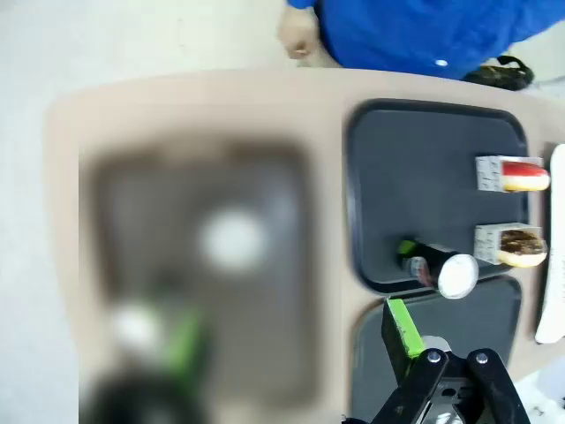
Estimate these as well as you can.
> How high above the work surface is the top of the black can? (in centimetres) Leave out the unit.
11.7
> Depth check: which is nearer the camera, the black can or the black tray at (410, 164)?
black can
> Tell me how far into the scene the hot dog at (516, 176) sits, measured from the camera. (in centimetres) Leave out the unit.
34.8
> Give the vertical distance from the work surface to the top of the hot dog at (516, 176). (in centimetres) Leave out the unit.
9.6
